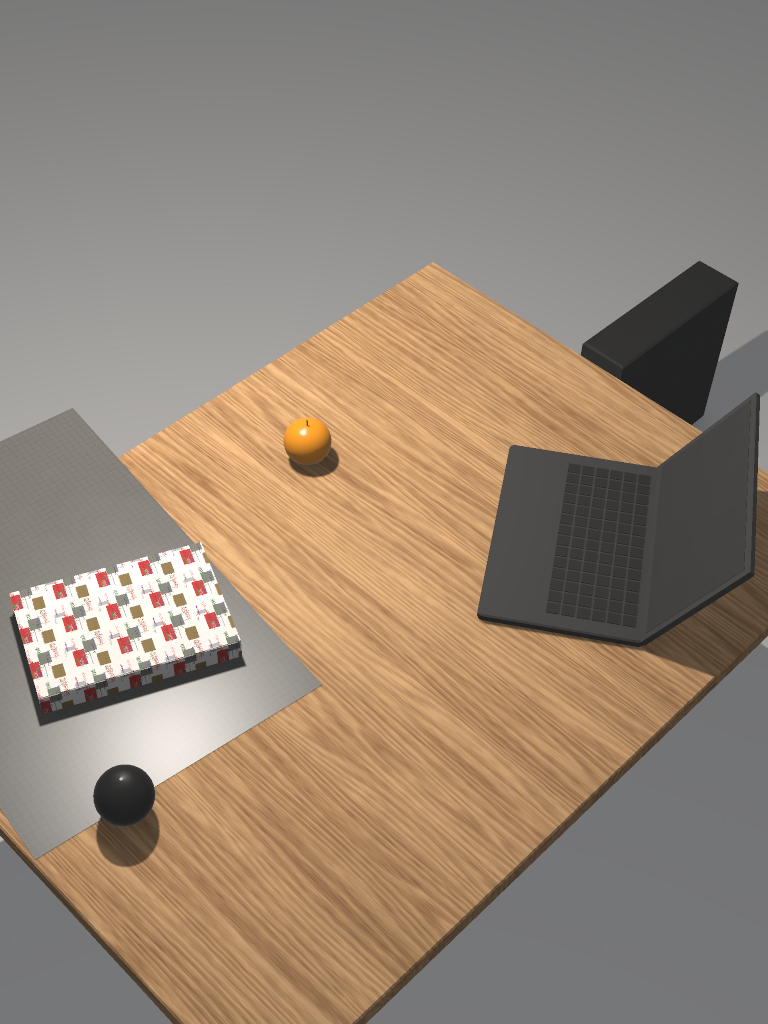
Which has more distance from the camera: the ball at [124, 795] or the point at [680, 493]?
point at [680, 493]
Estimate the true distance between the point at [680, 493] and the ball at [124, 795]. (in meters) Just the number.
0.81
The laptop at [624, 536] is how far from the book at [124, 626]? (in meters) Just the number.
0.65
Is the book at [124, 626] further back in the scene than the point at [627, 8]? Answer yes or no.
No
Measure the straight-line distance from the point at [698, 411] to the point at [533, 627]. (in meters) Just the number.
1.63
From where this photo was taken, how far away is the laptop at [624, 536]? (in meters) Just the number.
1.88
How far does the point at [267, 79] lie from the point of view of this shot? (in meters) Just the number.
4.24
